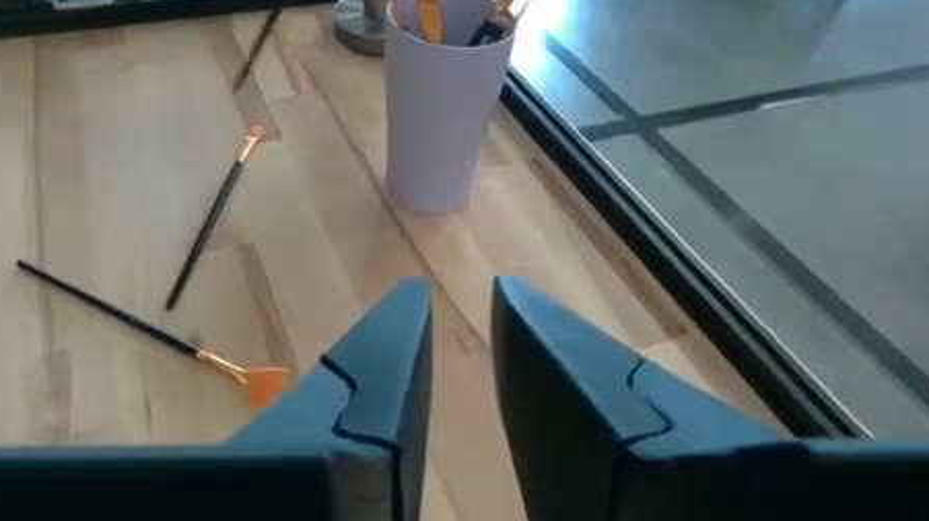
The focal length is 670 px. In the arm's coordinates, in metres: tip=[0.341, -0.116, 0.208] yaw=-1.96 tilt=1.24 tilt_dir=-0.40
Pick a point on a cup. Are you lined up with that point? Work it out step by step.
Cup: at (443, 110)
Where the gripper would land, going straight down: below the image
Offset right in the image ~ 0.014 m
Offset up in the image ~ 0.260 m
Image right, in the arm's axes = (cos(yaw), sin(yaw)) = (cos(-1.96), sin(-1.96)) = (-0.379, -0.925)
Image up, in the arm's axes = (-sin(yaw), cos(yaw)) = (0.925, -0.379)
Move = offset right * image right + offset up * image up = 0.014 * (-0.379, -0.925) + 0.260 * (0.925, -0.379) = (0.235, -0.111) m
New position = tip + move = (0.341, -0.116) + (0.235, -0.111) = (0.576, -0.227) m
Length of the move = sqrt(0.235**2 + (-0.111)**2) = 0.260 m
Lined up (within 0.02 m)? 0.260 >= 0.02, so no
